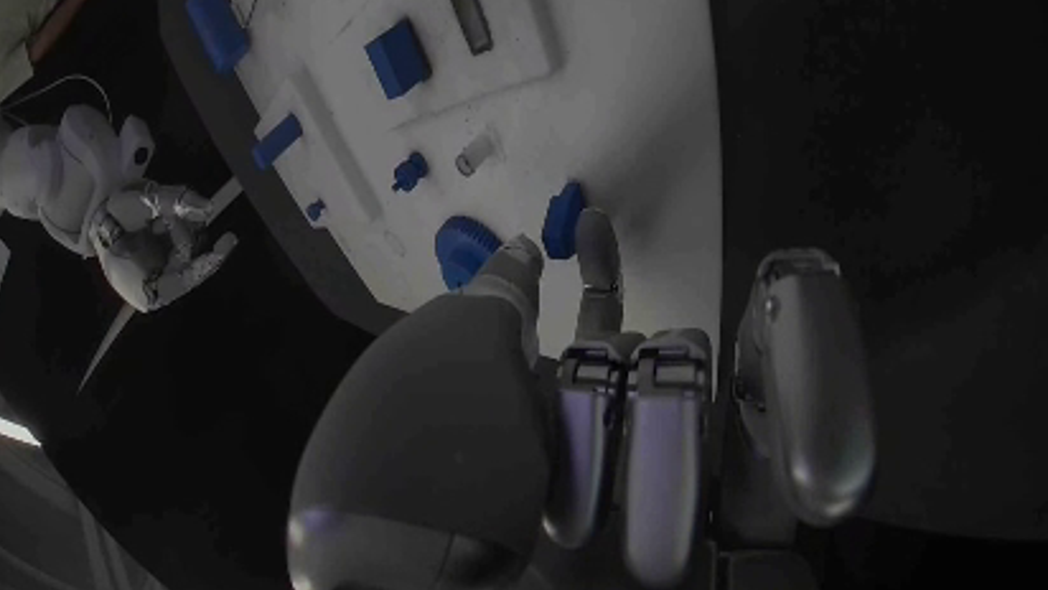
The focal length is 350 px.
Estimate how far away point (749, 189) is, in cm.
10.9
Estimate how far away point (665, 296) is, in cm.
15.5
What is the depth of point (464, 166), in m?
0.15
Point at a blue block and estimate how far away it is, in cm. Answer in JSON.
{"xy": [400, 62], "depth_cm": 11.7}
